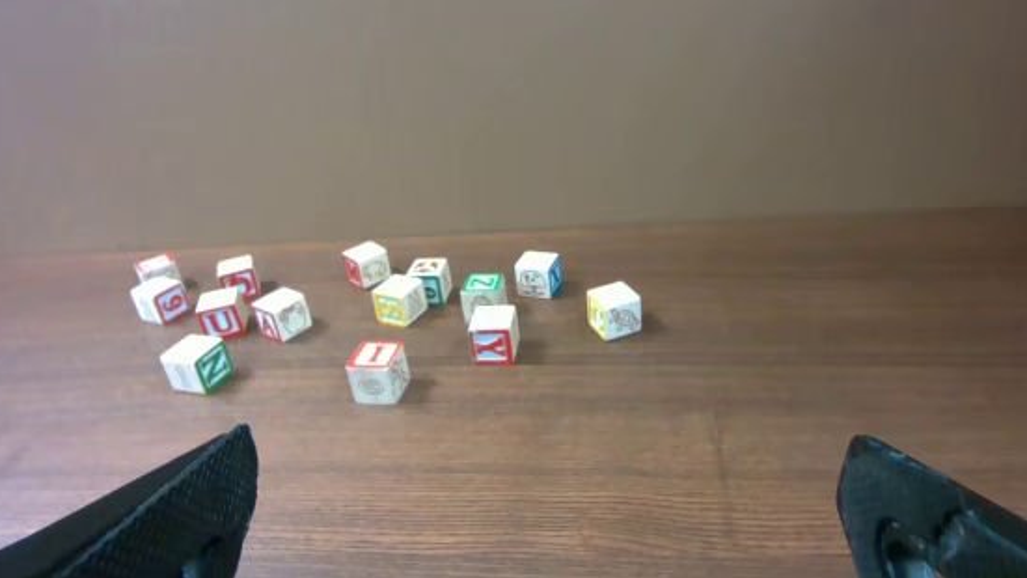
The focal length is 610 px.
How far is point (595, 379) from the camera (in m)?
0.409
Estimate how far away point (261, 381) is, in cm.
43.5
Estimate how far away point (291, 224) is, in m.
0.661
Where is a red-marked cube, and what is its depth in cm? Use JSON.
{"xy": [377, 371], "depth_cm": 39.0}
